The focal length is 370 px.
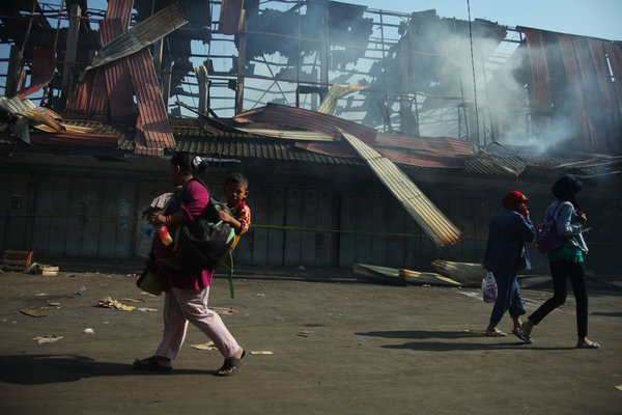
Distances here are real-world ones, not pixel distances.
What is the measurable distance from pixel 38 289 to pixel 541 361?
24.4 ft

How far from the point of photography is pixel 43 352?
10.2ft

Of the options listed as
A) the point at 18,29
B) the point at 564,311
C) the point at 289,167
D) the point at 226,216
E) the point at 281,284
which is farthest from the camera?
the point at 18,29

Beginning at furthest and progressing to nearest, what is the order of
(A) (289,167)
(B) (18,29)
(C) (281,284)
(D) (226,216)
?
(B) (18,29)
(A) (289,167)
(C) (281,284)
(D) (226,216)

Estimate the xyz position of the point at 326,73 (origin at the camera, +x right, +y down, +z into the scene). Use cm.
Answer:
(57, -510, 1402)

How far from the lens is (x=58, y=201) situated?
1070cm

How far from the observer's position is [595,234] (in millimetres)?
12570

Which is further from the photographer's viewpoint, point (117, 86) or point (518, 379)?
point (117, 86)

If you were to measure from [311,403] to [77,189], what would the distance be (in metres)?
11.0

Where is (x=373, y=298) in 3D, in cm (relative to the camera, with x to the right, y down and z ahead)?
(124, 179, 728)

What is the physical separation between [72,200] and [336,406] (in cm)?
1116

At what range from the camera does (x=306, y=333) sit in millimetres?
4219

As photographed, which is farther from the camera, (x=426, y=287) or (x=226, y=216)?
(x=426, y=287)

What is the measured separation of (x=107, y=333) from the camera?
12.7 ft

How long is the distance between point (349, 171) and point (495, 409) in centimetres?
860

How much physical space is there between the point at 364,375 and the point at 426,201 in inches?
276

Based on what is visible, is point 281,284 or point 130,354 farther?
point 281,284

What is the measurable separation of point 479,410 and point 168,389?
198cm

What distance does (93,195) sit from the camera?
35.5ft

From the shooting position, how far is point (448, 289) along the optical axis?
9023mm

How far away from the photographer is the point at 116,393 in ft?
7.56

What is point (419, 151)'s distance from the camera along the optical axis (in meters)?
11.4

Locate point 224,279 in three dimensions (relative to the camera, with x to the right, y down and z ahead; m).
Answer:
(-2.11, 1.76, 9.01)
